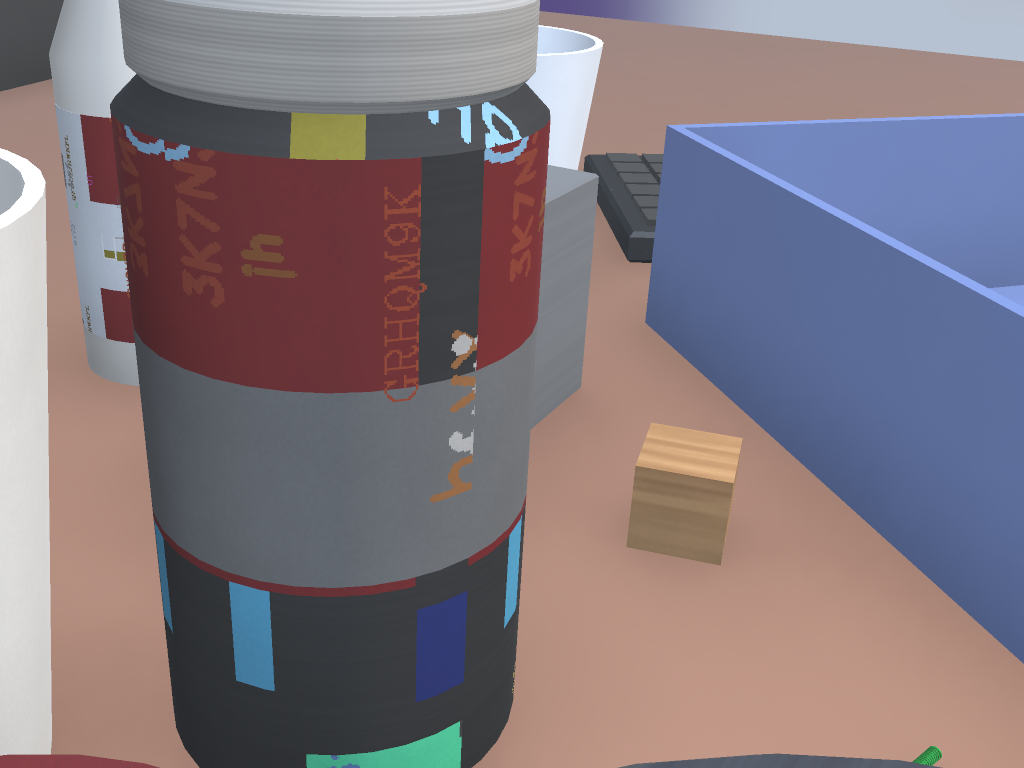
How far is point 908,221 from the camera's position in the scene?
445 millimetres

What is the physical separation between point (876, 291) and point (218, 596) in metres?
0.190

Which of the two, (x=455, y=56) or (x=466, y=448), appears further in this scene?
(x=466, y=448)

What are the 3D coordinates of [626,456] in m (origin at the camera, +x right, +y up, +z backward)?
(0.034, -0.022, -0.337)

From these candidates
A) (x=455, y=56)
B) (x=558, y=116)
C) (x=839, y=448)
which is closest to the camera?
(x=455, y=56)

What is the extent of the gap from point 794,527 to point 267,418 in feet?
0.595

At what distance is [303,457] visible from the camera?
0.559ft

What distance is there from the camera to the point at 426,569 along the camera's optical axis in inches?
7.29

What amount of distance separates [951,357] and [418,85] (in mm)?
171

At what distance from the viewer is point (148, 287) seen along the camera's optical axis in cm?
17.0

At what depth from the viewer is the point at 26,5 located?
2.379ft

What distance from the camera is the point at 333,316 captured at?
0.160 metres

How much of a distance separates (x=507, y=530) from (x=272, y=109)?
0.275 ft

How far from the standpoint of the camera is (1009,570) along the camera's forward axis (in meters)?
0.260

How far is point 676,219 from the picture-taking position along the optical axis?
1.304 ft

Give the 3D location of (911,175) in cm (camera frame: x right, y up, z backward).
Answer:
(15.3, 8.0, -43.6)

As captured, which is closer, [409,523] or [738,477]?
[409,523]
